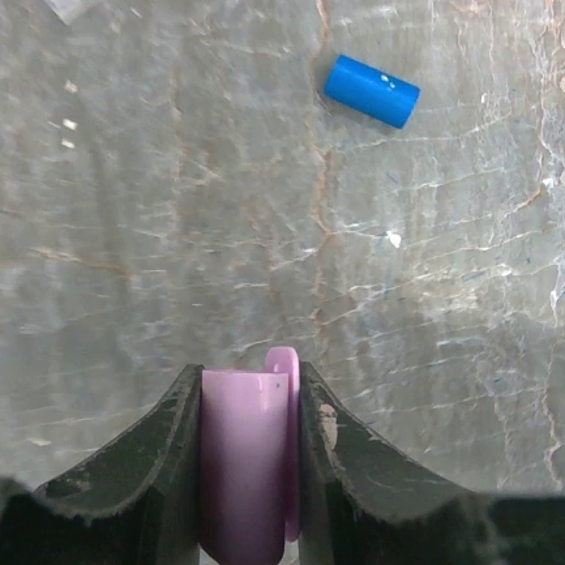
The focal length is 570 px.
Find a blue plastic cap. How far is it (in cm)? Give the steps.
Location: (362, 88)
Opposite edges: (331, 73), (412, 110)
Span in pixels = √((412 − 331)² + (110 − 73)²) = 89 px
Real span ≈ 3.0 cm
Depth = focal length × real span ÷ span in pixels = 570 × 3.0 ÷ 89 = 19.2 cm
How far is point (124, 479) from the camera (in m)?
0.077
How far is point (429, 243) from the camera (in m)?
0.214
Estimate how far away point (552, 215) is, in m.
0.207
